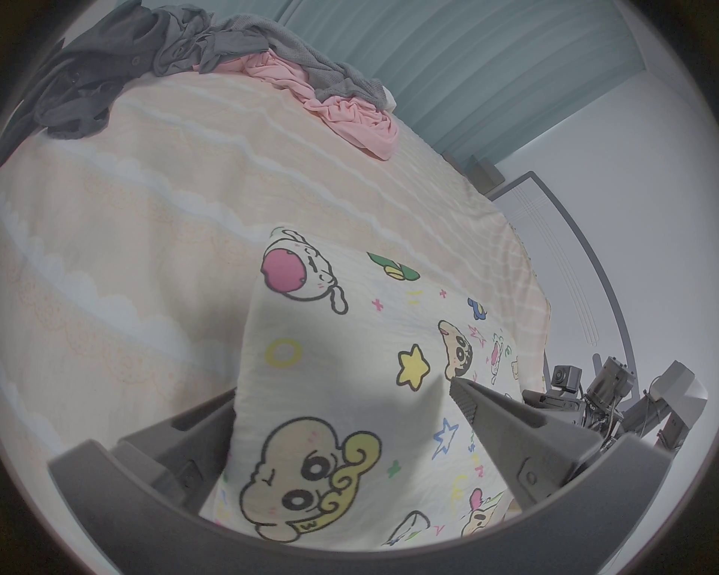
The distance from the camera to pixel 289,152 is 0.17 m.
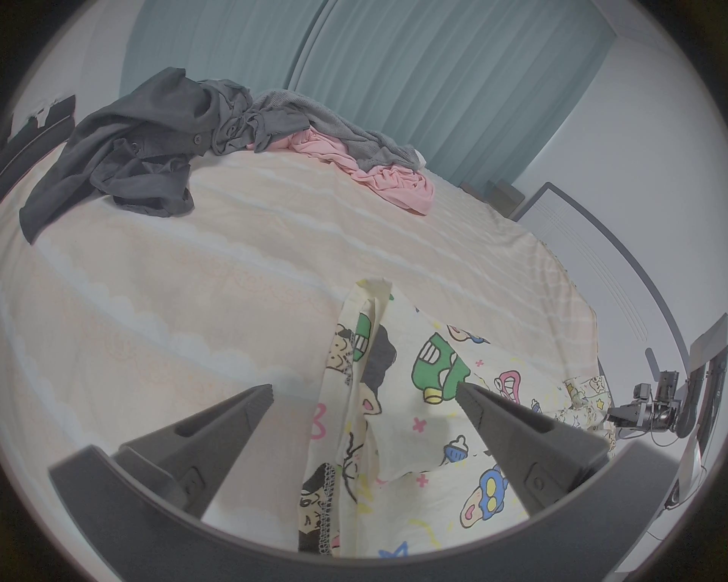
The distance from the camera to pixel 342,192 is 0.27 m.
